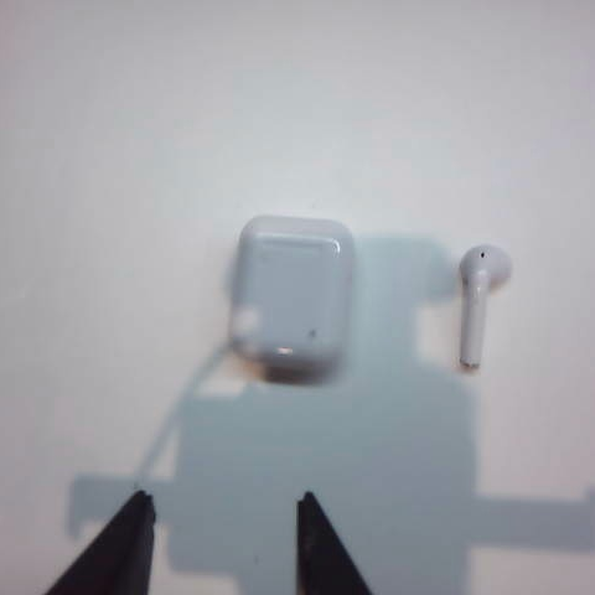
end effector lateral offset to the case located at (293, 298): right: 11 mm
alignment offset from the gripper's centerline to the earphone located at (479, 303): right: 80 mm, then down: 29 mm
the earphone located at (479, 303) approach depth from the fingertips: 115 mm
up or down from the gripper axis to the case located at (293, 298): down
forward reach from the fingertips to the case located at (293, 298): 111 mm
